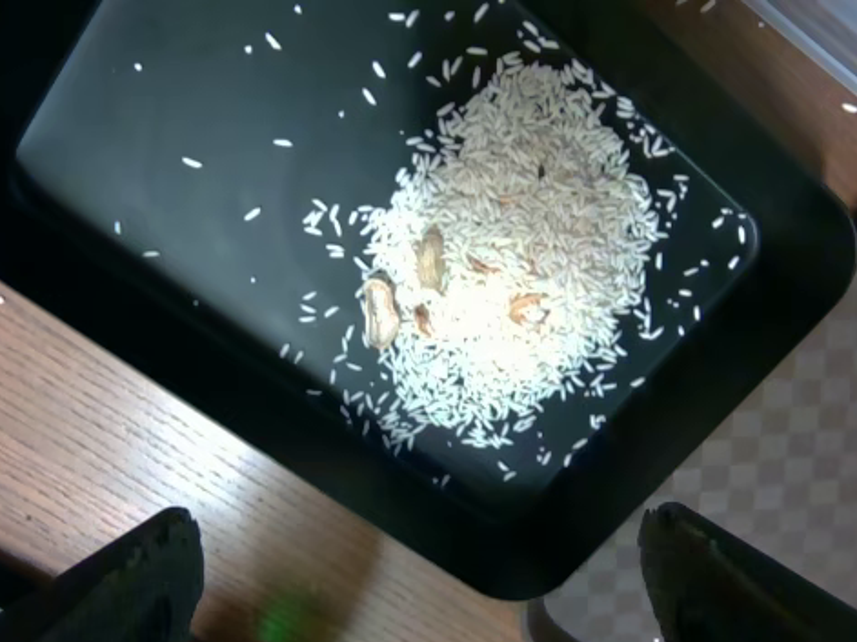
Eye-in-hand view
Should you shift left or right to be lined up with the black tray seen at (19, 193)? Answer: left
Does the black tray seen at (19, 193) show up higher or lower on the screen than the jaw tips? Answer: higher
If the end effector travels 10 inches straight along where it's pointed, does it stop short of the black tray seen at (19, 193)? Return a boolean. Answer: false
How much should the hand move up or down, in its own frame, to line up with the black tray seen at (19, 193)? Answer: up 0.9 inches
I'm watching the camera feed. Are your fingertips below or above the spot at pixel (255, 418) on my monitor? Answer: below
